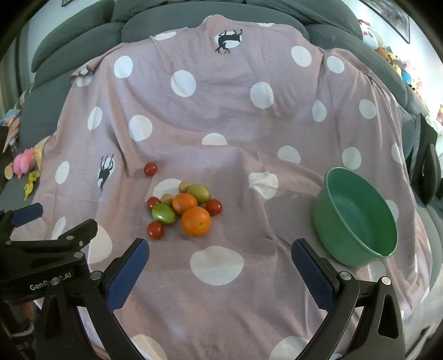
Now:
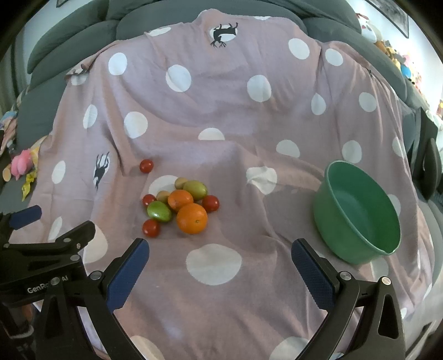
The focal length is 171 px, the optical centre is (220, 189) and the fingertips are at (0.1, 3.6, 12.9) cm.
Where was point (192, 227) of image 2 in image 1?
[196, 229]
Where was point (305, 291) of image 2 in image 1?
[305, 292]
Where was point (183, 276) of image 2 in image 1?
[187, 277]
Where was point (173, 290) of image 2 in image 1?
[177, 290]
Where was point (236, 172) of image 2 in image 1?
[238, 176]
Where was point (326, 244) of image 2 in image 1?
[325, 247]
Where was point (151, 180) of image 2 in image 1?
[155, 183]
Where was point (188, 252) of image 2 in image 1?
[192, 254]
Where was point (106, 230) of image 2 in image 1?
[111, 231]
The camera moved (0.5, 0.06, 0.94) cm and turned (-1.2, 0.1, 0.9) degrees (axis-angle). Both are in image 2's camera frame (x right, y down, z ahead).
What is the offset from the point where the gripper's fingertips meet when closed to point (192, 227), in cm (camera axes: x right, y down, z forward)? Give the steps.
Match in image 1: (196, 229)
Lens distortion: small
With the camera's turn undone = (196, 229) rotated by (1.2, -0.1, -0.9) degrees = (196, 226)
Disparity in x = 196 - 192 = 4 px, too small to triangulate
Estimated depth ≈ 23.4 cm
Right of the camera = (x - centre x) × depth / focal length = (192 - 220) × 23.4 / 171 = -3.8 cm
Down from the camera = (y - centre y) × depth / focal length = (227 - 189) × 23.4 / 171 = 5.2 cm
From the fingertips = (right, down, depth) - fingertips = (-3.8, 5.2, 23.4) - (0.1, 3.6, 12.9) = (-3.9, 1.6, 10.5) cm
Is that point where the fingertips would close? no
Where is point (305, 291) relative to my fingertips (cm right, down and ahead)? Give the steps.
Match in image 1: (305, 292)
Lens distortion: too large to triangulate
Estimated depth ≈ 16.9 cm
Right of the camera ≈ 10.8 cm
Down from the camera ≈ 12.9 cm
From the fingertips = (right, down, depth) - fingertips = (10.8, 12.9, 16.9) - (0.1, 3.6, 12.9) = (10.7, 9.3, 4.0) cm
Is that point where the fingertips would close? no
